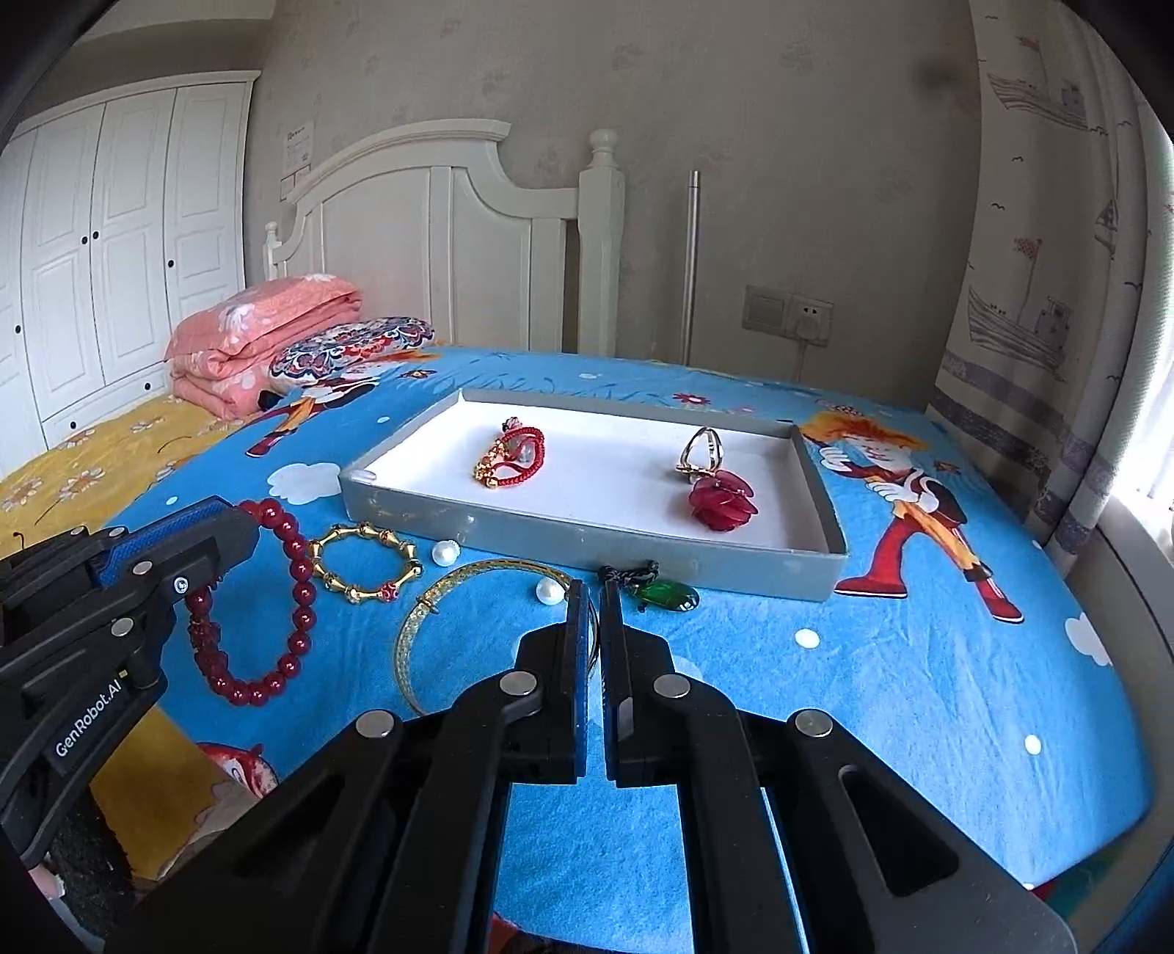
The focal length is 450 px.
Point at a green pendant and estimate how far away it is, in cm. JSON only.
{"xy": [666, 594], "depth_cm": 21.2}
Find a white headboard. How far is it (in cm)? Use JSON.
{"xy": [413, 213], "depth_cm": 97.9}
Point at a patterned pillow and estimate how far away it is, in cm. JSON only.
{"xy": [328, 352], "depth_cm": 73.4}
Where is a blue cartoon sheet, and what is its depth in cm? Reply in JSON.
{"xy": [952, 650], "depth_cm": 17.2}
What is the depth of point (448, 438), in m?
0.35
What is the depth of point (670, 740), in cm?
6.5
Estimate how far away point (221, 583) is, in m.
0.20
